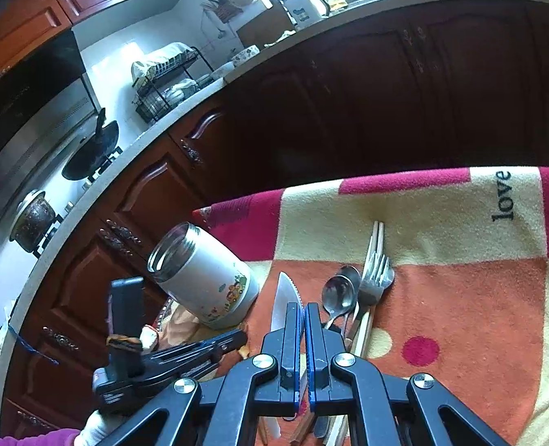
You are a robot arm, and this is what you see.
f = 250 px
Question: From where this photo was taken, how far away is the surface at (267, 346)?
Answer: Estimated at 90 millimeters.

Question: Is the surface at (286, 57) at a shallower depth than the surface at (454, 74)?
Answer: No.

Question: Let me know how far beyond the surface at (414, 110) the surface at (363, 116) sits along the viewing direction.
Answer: The surface at (363, 116) is 135 millimeters farther back.

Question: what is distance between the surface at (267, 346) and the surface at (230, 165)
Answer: ~1055 millimeters

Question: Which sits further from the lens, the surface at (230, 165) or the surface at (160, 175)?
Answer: Looks like the surface at (230, 165).

